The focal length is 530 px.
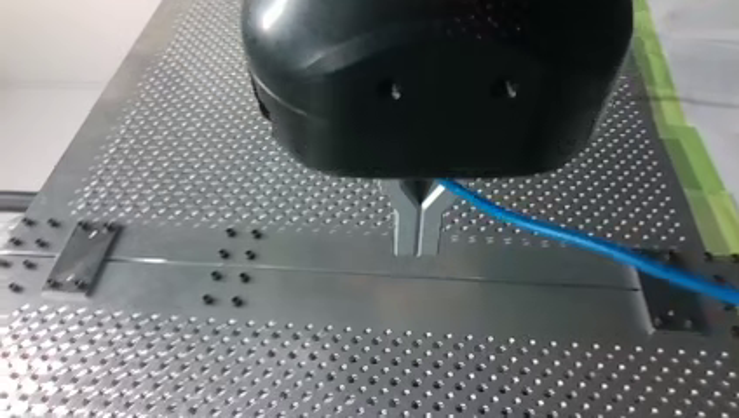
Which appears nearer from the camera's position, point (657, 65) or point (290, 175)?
point (290, 175)

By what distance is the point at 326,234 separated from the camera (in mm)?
606

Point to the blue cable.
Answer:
(558, 234)

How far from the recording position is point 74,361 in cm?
51.3

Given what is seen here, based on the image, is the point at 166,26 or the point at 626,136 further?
the point at 166,26

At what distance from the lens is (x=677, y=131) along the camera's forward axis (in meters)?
0.706

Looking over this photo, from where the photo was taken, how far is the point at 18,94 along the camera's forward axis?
1.904 metres

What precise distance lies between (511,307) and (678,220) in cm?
23.7

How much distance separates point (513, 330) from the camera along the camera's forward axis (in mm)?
524

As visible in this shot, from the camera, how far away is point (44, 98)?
188.8cm

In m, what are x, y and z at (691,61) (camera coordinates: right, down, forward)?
(0.483, -0.251, 0.813)

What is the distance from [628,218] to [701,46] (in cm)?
42.6

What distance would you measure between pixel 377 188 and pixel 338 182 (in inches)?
1.95

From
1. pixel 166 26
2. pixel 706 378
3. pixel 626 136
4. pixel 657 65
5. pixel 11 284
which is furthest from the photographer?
pixel 166 26

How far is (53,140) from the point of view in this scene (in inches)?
68.34

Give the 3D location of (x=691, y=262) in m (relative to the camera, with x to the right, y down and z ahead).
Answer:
(0.338, 0.039, 0.570)

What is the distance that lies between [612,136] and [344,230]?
0.381 meters

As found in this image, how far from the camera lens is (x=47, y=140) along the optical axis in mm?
1737
